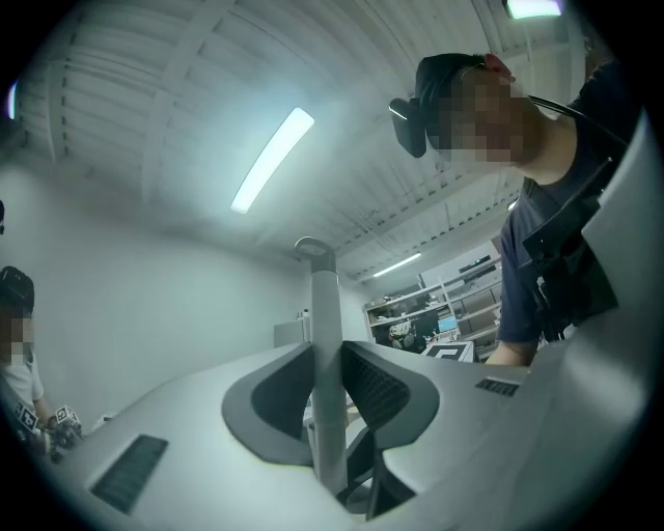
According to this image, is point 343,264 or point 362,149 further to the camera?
point 343,264

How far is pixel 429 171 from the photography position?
189.1cm

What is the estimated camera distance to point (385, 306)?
3836 mm

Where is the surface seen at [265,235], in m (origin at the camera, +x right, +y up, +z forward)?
(-0.943, 0.370, 2.326)

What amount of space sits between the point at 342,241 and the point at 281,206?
4.761 feet

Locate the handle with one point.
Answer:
(327, 354)

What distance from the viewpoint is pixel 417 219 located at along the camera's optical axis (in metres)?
2.84

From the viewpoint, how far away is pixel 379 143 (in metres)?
1.54

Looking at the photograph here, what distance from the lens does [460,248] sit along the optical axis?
353.3 centimetres

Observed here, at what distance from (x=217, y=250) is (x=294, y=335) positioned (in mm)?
1515

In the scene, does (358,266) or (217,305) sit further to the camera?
(358,266)

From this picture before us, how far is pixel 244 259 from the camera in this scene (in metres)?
2.17

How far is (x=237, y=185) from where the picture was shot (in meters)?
1.74

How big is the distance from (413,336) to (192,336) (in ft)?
8.38

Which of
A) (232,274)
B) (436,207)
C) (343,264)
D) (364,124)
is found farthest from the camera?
(343,264)

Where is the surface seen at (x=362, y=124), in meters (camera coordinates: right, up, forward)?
(0.387, 1.420, 1.320)

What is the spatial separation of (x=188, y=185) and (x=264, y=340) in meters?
2.30

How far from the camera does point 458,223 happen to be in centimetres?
304.4
